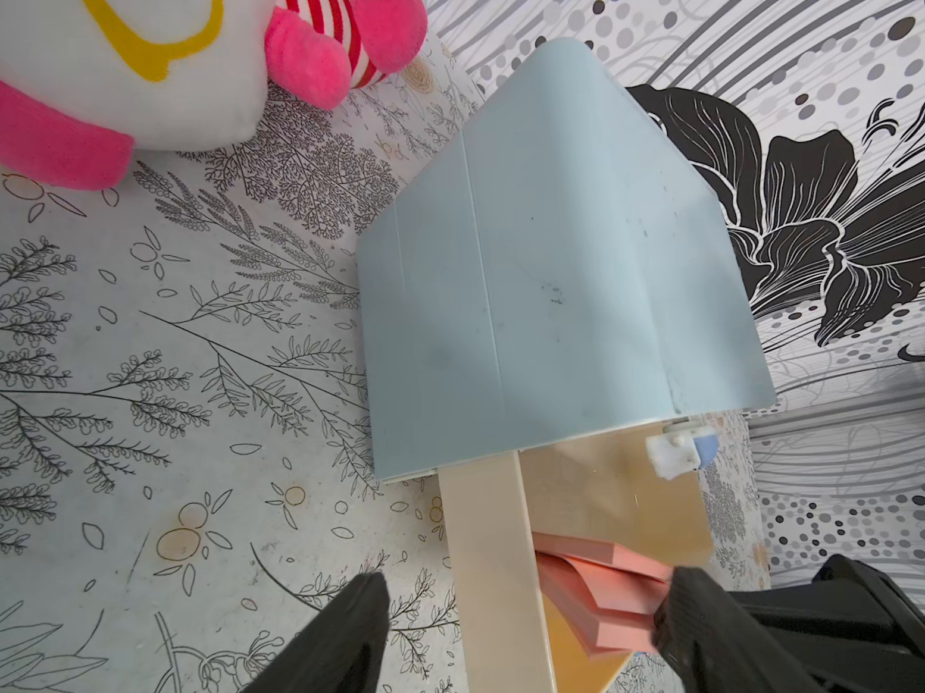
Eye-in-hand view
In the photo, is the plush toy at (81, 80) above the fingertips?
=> yes
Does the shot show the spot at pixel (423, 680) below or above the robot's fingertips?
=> below
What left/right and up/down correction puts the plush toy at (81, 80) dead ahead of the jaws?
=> 5.5 inches to the left, 4.1 inches up
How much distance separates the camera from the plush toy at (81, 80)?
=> 5.0 inches
